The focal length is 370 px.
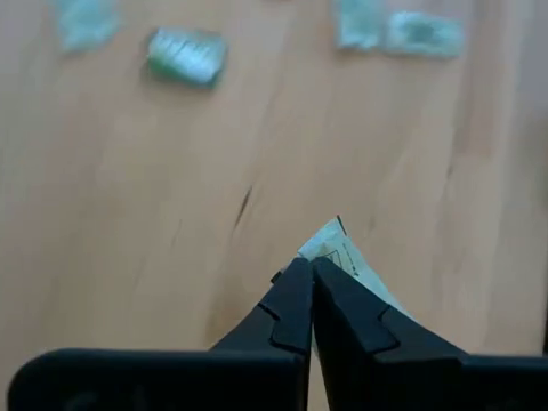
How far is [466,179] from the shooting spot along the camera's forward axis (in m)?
0.28

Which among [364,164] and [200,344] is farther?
[364,164]

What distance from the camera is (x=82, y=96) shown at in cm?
24.1

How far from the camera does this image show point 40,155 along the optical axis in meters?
0.23

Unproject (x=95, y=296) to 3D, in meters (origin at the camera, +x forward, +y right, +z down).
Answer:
(0.222, -0.110, 0.056)

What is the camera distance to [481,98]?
29.5 cm

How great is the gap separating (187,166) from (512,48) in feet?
0.93

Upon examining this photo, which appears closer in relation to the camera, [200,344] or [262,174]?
[200,344]

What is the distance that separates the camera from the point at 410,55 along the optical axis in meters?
0.29

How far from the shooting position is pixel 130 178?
0.779ft

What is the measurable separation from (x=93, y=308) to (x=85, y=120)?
121 millimetres

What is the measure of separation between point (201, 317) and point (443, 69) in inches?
10.24

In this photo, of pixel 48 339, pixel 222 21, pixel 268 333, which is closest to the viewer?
pixel 268 333

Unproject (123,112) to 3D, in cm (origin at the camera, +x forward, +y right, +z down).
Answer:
(24.4, -10.1, -6.2)

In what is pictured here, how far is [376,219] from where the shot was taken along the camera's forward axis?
0.26 m

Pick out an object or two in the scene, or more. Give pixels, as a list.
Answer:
- packet (339, 238)

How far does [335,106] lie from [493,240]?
0.15m

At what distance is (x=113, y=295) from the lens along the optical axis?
22.3cm
